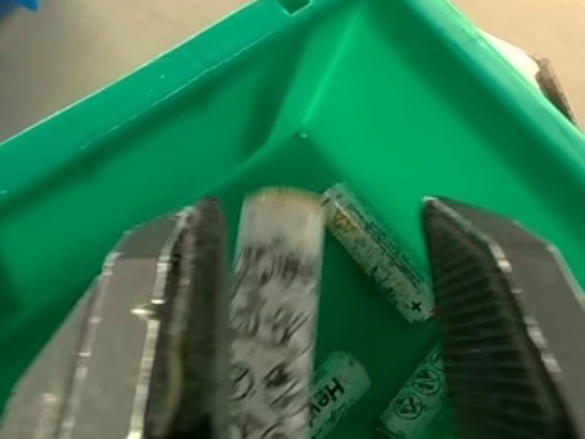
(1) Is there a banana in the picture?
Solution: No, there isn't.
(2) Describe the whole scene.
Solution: The view looks down into a green plastic bin with several pale, printed batteries lying in it. Two dark, ridged gripper fingers come in from the left and right, with a blurry battery between them. A beige surface can be seen outside the bin.
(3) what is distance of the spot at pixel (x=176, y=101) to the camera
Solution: About 15.4 cm
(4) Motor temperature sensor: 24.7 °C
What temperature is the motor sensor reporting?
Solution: 24.7 °C
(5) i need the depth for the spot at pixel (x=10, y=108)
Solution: About 20.8 cm
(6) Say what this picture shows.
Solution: A gripper's two dark fingers reach into a green bin that holds several batteries.
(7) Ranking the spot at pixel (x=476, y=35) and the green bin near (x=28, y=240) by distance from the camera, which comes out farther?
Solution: The spot at pixel (x=476, y=35)
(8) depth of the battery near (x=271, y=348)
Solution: About 16.9 cm
